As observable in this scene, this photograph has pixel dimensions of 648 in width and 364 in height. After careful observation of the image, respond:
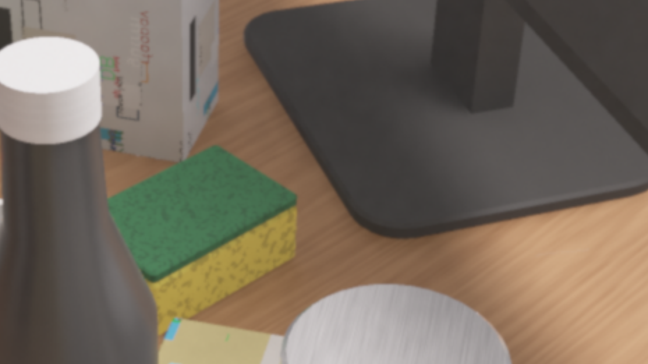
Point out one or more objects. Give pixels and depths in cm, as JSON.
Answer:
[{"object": "sponge", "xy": [205, 230], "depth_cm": 70.4}]

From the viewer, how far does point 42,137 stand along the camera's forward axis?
0.441 meters

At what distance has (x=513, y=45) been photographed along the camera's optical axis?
2.713 feet

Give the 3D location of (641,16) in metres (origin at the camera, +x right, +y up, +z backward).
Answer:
(0.129, 0.067, -0.640)

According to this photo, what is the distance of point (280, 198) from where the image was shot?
2.383 ft

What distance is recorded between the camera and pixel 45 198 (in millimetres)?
454

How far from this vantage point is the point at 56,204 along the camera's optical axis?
0.455 metres

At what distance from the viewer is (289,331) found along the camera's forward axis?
20.56 inches

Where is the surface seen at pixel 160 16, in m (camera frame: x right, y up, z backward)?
(-0.079, 0.080, -0.763)

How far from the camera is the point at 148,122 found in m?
0.801

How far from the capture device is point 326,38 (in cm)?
90.2
